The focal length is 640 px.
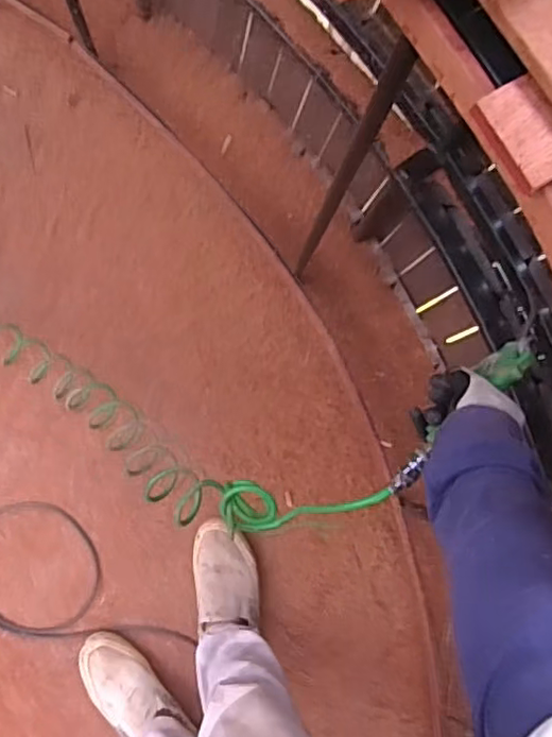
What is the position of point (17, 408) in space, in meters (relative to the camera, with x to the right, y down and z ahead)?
(-0.473, 0.072, 1.151)

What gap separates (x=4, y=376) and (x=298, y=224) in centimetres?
61.2

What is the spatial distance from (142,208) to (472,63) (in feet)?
2.97

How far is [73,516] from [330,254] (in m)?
0.68

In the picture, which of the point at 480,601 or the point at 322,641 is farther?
the point at 322,641

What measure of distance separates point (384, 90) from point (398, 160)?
480 millimetres

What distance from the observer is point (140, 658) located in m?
1.10

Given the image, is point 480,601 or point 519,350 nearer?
point 480,601

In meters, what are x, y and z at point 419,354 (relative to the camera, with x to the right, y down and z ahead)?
(0.266, -0.027, 1.213)

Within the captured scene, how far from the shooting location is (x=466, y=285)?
3.388 feet

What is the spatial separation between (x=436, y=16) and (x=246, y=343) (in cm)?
82.6

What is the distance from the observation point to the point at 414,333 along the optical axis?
1.22 meters

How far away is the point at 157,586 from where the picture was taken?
1149 mm

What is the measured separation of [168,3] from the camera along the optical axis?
3.924ft

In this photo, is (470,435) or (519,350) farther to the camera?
(519,350)

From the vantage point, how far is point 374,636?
3.788 ft

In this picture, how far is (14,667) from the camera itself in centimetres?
111.8

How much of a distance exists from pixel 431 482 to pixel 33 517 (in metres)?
0.83

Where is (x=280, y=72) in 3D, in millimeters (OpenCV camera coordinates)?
(6, -543, 1175)

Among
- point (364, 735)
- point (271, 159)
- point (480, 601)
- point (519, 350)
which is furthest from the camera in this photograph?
point (271, 159)

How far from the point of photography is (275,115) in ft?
4.13

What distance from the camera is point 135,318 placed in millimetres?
1206

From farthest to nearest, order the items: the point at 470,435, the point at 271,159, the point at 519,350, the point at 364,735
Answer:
the point at 271,159, the point at 364,735, the point at 519,350, the point at 470,435
